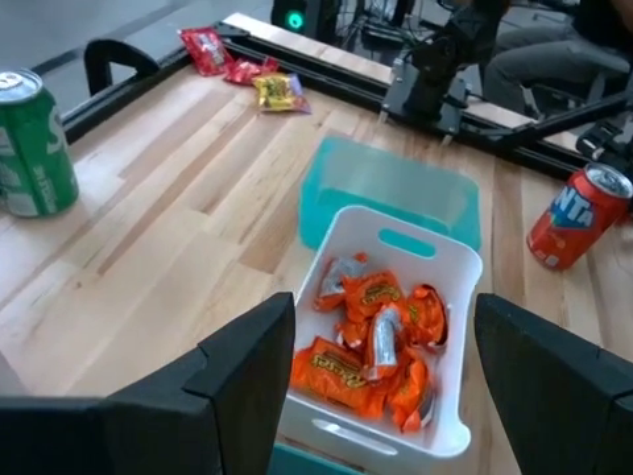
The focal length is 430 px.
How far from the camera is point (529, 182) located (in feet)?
2.068

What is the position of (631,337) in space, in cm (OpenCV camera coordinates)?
(35.4, 11.2, 44.9)

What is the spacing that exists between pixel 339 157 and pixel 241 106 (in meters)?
0.205

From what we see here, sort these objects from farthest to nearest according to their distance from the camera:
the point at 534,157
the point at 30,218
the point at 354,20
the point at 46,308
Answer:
the point at 354,20
the point at 534,157
the point at 30,218
the point at 46,308

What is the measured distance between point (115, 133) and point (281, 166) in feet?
0.655

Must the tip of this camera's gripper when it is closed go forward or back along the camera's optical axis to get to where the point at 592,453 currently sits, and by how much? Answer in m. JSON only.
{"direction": "back", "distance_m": 0.047}

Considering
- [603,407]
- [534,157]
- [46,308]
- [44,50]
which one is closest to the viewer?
[603,407]

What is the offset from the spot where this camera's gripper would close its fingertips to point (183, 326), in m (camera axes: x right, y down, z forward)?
(-0.131, 0.056, 0.264)

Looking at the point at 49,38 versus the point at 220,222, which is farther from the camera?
the point at 49,38

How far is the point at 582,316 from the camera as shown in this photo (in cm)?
46.0

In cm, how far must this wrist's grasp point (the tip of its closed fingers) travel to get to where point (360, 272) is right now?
30.5

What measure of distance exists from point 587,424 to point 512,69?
215.1 cm

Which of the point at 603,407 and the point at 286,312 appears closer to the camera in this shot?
the point at 603,407

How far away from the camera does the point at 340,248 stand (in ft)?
1.340

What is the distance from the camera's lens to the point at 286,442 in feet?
1.057

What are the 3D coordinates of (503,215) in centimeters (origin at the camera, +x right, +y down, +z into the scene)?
(25.3, -2.9, 56.0)

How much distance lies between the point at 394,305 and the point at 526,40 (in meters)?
1.953

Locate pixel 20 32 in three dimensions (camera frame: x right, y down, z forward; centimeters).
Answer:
(-154.5, -107.5, 236.4)

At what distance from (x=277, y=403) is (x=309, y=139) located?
1.759 ft

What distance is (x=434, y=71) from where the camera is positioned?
612mm

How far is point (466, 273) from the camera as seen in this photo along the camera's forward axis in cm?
38.5

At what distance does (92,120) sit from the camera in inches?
20.65

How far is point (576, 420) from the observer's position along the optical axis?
0.065 meters

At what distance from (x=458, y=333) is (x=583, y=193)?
0.222m

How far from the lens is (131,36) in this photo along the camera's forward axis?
256.1cm

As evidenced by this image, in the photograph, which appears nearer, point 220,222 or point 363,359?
point 363,359

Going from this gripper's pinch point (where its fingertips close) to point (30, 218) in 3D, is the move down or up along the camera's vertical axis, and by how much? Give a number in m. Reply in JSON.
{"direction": "up", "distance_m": 0.038}
